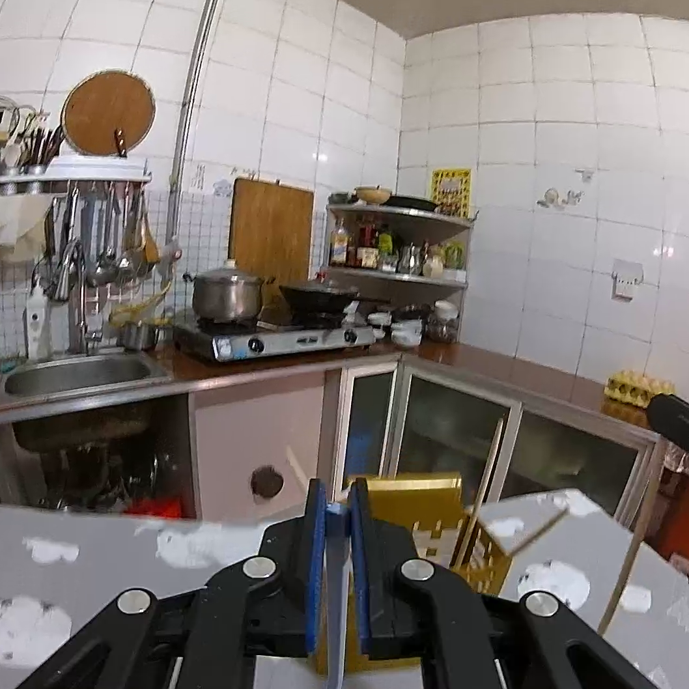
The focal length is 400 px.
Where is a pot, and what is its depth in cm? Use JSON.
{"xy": [312, 296], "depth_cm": 149.5}
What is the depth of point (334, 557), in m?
0.117
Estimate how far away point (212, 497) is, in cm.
125.4
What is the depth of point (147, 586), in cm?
36.0
